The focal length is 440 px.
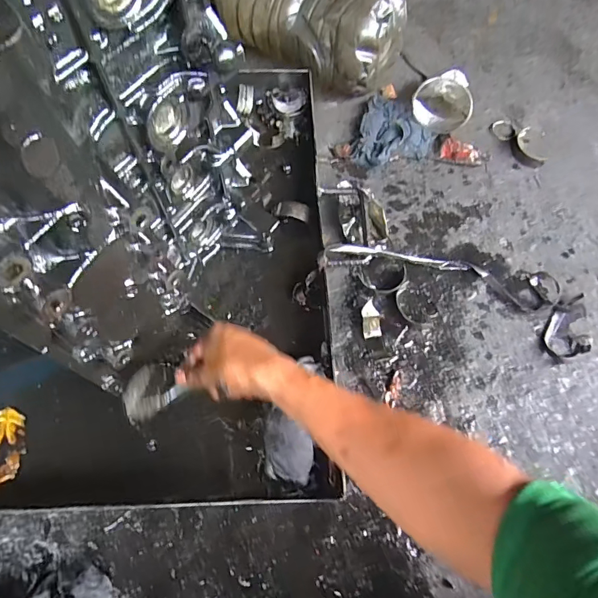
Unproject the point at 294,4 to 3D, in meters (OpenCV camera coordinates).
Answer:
(-0.007, -0.478, 0.710)

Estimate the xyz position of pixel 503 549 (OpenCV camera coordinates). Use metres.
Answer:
(0.119, 0.146, 0.255)

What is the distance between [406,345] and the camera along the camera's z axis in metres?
0.612

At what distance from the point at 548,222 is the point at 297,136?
43.8 centimetres

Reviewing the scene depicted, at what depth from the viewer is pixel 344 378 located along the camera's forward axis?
0.591 metres

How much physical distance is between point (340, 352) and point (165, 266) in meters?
0.285

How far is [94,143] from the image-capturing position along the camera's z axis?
0.366 m

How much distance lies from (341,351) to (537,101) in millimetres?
620

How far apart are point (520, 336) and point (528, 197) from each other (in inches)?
10.03

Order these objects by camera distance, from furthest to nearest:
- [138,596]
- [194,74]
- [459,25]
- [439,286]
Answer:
[459,25] → [439,286] → [138,596] → [194,74]

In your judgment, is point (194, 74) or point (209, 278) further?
point (209, 278)

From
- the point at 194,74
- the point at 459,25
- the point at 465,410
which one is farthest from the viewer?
the point at 459,25

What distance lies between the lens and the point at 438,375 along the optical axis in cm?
59.4

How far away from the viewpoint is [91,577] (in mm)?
494

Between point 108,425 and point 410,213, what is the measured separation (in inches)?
23.51

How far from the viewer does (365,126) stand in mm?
758

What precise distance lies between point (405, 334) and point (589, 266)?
0.315 m

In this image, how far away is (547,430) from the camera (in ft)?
1.853

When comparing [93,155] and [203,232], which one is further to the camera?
[203,232]

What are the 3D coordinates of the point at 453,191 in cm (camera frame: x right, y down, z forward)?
(25.5, -17.9, 72.5)

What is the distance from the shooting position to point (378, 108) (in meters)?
0.771

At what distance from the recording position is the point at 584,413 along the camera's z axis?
0.575m

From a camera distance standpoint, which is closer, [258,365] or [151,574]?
[258,365]
